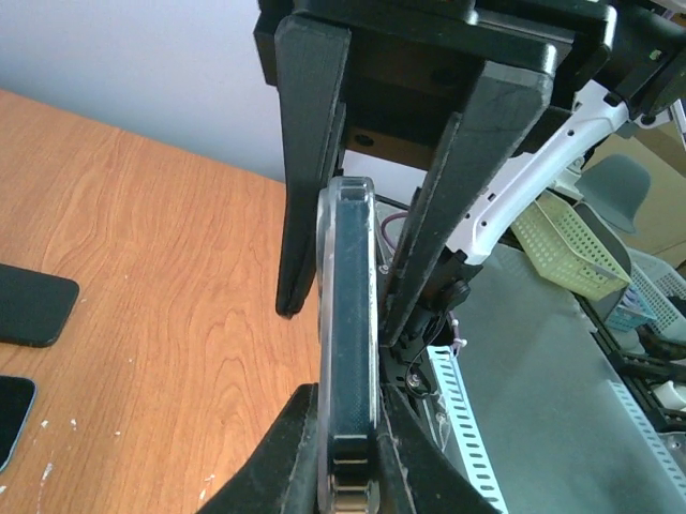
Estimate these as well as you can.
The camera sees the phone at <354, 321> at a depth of 8 cm.
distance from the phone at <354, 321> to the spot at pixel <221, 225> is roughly 49 cm
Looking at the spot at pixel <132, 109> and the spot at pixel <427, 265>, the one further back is the spot at pixel <132, 109>.
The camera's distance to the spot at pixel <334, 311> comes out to 8 cm.
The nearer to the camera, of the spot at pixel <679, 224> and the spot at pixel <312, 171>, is the spot at pixel <312, 171>.
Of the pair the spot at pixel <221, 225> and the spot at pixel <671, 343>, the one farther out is the spot at pixel <671, 343>.
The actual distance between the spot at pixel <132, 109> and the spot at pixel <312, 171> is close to 63 cm.
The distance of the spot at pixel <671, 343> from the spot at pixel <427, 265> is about 154 cm.
